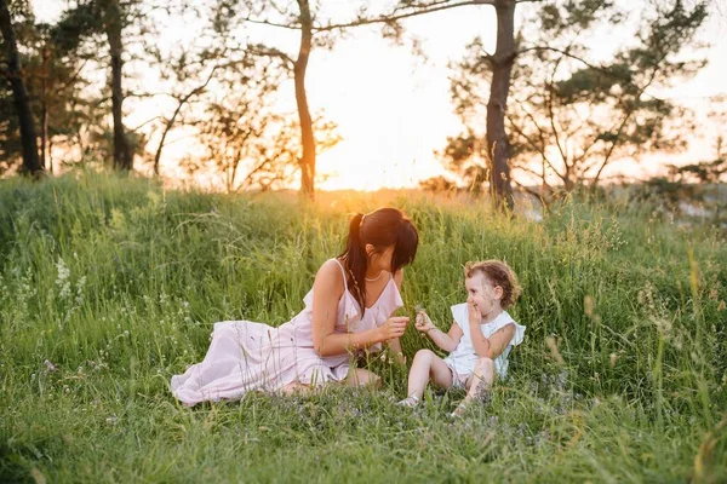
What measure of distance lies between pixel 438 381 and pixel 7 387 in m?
2.43

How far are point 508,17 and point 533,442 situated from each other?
7553 mm

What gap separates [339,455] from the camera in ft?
9.93

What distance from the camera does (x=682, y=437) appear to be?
307 cm

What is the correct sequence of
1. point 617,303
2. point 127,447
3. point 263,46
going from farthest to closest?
point 263,46 → point 617,303 → point 127,447

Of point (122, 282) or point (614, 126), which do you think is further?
point (614, 126)

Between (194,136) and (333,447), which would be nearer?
(333,447)

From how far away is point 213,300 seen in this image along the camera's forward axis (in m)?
5.68

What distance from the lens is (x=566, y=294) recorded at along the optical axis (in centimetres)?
477

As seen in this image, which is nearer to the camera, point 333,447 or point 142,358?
point 333,447

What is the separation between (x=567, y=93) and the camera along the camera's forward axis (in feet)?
73.5

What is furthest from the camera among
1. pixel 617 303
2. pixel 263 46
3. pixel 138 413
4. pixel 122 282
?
pixel 263 46

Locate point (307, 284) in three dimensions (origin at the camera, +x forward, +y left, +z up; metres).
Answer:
(5.64, 0.44, -0.34)

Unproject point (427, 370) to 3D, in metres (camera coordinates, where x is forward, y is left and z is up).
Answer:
(4.03, -0.36, -0.73)

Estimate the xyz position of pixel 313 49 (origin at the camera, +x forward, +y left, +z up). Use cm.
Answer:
(1225, 86, 331)

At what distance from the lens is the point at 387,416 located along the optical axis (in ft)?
11.9

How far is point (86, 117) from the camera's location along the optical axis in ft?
81.3

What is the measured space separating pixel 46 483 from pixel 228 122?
19.3m

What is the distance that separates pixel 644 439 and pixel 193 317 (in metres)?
3.58

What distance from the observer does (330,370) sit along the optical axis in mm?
4266

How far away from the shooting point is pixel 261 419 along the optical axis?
374cm

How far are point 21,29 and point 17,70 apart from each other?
4.71 metres

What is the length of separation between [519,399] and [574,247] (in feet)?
5.82
